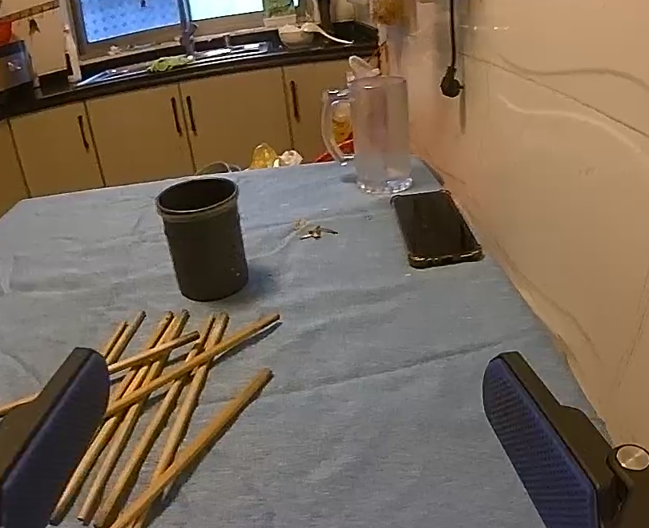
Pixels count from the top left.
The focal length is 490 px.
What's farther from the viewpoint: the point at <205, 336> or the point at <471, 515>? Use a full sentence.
Looking at the point at <205, 336> and the point at <471, 515>, the one further back is the point at <205, 336>.
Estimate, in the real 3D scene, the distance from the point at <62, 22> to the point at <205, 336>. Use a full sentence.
The direct distance between the point at <62, 22> and the point at <205, 336> works out to 2169mm.
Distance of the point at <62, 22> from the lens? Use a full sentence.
The distance from the camera to the point at <62, 22> is 1864mm.
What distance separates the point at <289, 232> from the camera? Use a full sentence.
Relative to the camera, the point at <289, 232> sits at a depth of 587mm.
